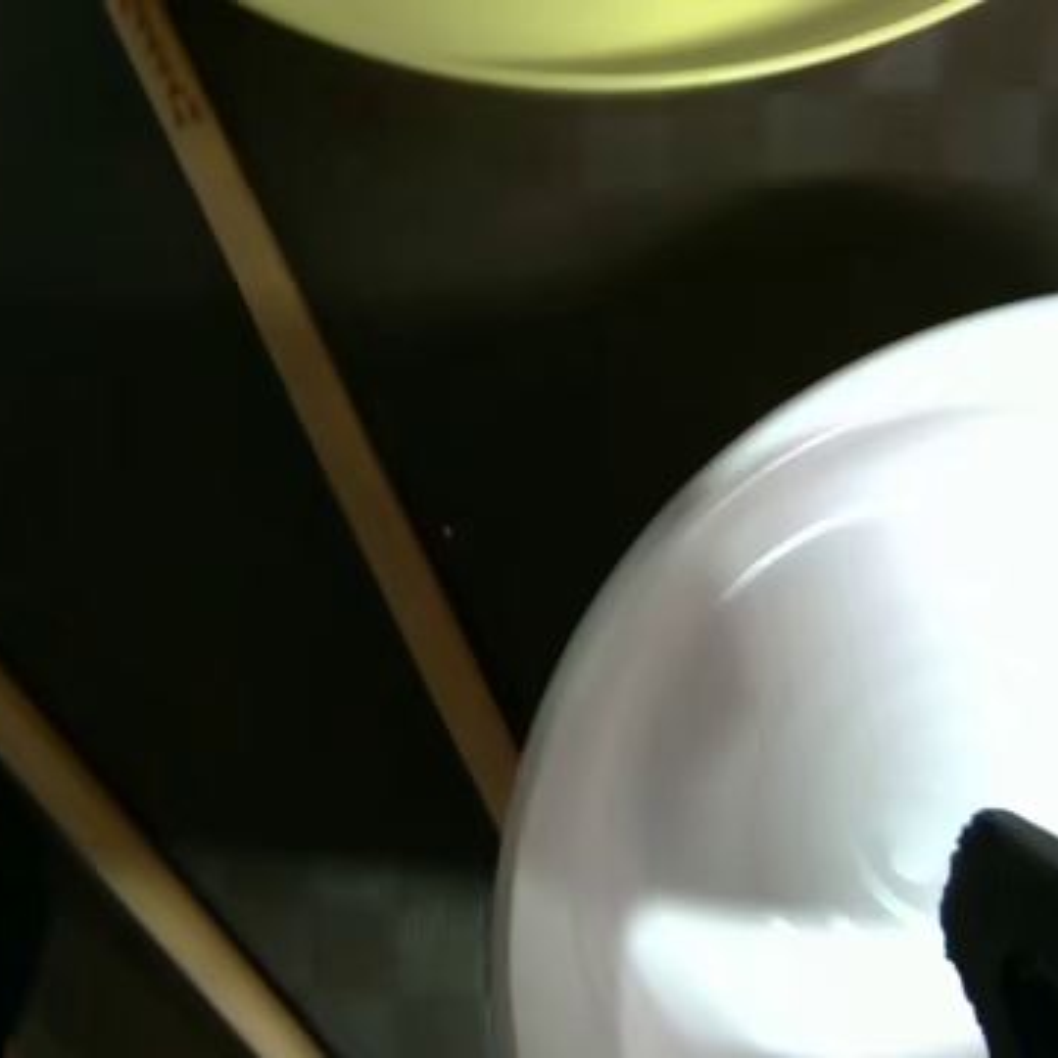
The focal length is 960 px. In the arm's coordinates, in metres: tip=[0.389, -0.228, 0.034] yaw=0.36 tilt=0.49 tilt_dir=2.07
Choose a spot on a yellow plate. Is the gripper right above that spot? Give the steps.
Yellow plate: pixel (568, 45)
Going straight down, the gripper lands at: (493, 783)
Offset right in the picture ≈ 0.010 m
Offset up in the picture ≈ 0.100 m
Picture right, in the arm's axes = (cos(yaw), sin(yaw)) = (cos(0.36), sin(0.36)) = (0.936, 0.352)
Picture up, in the arm's axes = (-sin(yaw), cos(yaw)) = (-0.352, 0.936)
Move = offset right · picture right + offset up · picture up = 0.010 · (0.936, 0.352) + 0.100 · (-0.352, 0.936) = (-0.026, 0.097) m
Target = tip + move = (0.389, -0.228) + (-0.026, 0.097) = (0.363, -0.131) m
Length of the move = √((-0.026)² + 0.097²) = 0.100 m
Lined up (within 0.02 m)? 0.100 ≥ 0.02, so no
